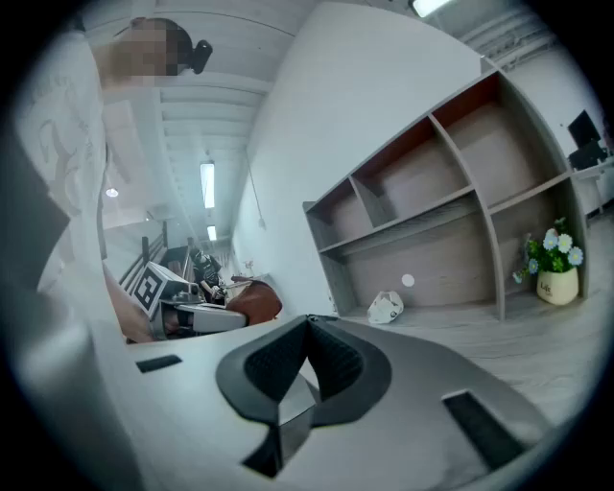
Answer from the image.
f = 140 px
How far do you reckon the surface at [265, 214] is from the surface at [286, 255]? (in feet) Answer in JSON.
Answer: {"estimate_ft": 1.9}
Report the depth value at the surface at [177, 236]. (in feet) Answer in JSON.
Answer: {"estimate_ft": 10.6}
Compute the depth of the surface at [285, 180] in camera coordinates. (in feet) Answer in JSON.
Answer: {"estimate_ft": 3.7}
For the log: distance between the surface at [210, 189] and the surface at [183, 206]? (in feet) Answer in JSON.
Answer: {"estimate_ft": 3.8}
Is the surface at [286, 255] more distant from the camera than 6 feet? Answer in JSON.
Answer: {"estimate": false}
